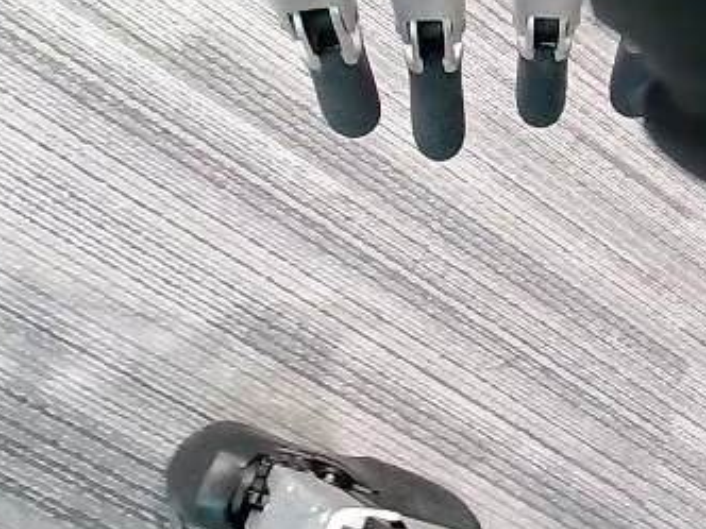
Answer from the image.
What's the distance to the spot at 52,83 from the camera position? In centimeters, please. Format: JSON
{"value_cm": 44.7}
Tell me the distance from the viewpoint to the spot at 241,260. In centimeters, please. Format: JSON
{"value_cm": 43.9}
what depth is the spot at 56,219 at
In centimeters, please. Format: JSON
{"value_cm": 43.1}
I want to know how far the spot at 568,319 is from the camera. In centimeters, please. Format: JSON
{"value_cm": 46.3}
Where along the depth axis is the spot at 526,200, counting from the camera? In centimeters, please. Format: JSON
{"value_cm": 47.7}
